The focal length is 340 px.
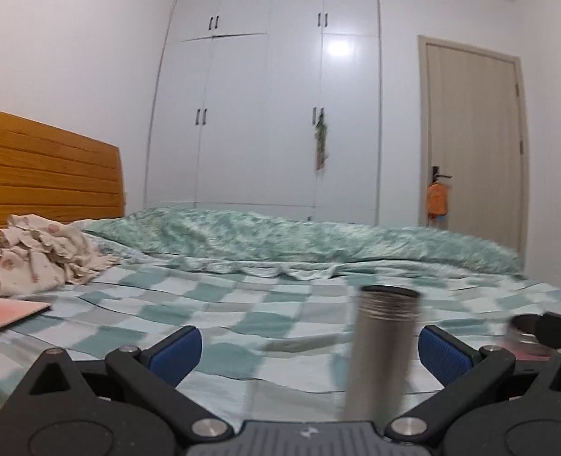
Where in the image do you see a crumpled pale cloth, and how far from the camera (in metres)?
[39, 255], 0.761 metres

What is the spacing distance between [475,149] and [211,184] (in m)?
1.947

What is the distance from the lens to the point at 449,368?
10.2 centimetres

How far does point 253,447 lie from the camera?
0.179 ft

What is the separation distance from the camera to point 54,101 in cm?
138.2

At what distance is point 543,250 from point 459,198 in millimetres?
772

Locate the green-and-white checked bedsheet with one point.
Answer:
(221,305)

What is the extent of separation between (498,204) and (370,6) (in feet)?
6.004

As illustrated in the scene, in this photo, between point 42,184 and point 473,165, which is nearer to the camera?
point 42,184

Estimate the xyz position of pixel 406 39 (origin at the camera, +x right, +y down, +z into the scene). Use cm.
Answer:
(92.8, -145.6, 219.9)

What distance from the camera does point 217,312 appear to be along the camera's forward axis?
2.170ft

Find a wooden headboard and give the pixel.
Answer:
(29, 164)

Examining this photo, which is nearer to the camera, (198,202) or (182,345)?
(182,345)

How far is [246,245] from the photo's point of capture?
1.246 m

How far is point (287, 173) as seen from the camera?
7.665 ft

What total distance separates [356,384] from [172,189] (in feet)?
7.781

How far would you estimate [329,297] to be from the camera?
2.712 feet

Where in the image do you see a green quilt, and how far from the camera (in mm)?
[290,237], 1252 mm

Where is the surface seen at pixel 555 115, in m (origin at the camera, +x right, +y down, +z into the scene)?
(1.925, -0.843, 1.746)

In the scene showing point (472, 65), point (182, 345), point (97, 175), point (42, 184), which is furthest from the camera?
point (472, 65)

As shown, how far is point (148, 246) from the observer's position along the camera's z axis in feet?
3.968

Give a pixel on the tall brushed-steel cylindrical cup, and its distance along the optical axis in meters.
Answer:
(381,351), 0.266 meters
